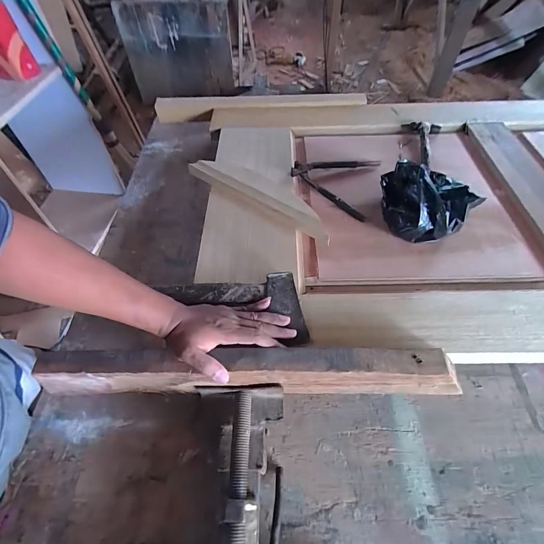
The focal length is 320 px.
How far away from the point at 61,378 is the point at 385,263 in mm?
564

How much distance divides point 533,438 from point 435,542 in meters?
0.23

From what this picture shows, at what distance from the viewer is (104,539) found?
1.449 feet

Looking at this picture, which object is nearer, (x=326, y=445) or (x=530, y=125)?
(x=326, y=445)

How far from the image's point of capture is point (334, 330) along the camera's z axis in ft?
1.69

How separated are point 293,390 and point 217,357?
12.5cm

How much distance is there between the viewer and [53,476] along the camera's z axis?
1.604 feet

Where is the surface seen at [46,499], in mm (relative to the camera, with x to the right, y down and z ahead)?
(-330, 331, 472)

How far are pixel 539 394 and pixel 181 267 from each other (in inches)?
27.71

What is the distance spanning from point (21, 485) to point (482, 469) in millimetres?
684

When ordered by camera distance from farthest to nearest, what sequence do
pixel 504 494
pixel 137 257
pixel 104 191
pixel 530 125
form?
1. pixel 104 191
2. pixel 530 125
3. pixel 137 257
4. pixel 504 494

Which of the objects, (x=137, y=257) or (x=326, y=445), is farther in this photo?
(x=137, y=257)

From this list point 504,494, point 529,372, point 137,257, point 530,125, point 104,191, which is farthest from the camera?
point 104,191

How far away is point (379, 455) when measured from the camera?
49.2 cm

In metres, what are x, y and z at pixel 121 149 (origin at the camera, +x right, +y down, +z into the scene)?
(-0.835, -0.679, 1.797)

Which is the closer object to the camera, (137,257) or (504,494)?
(504,494)

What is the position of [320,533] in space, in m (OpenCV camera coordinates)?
(0.065, 0.354, 0.438)

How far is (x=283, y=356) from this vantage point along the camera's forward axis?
1.523ft

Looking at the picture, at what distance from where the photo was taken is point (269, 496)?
0.47m

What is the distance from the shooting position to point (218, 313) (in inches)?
19.46

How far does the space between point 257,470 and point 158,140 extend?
3.319ft

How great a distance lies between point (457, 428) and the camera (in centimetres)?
50.9

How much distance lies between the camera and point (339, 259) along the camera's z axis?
605mm
